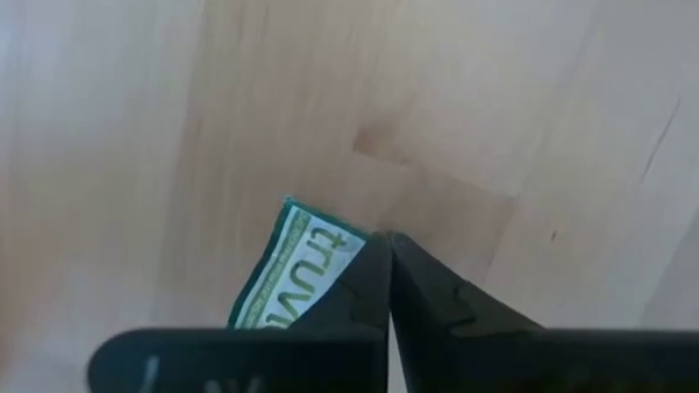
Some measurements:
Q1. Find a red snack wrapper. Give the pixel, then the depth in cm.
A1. Not found

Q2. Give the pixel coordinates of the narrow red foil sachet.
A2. Can't see any narrow red foil sachet

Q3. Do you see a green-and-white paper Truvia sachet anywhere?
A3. Yes

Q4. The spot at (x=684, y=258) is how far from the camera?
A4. 9.5 centimetres

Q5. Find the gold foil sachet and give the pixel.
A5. Not found

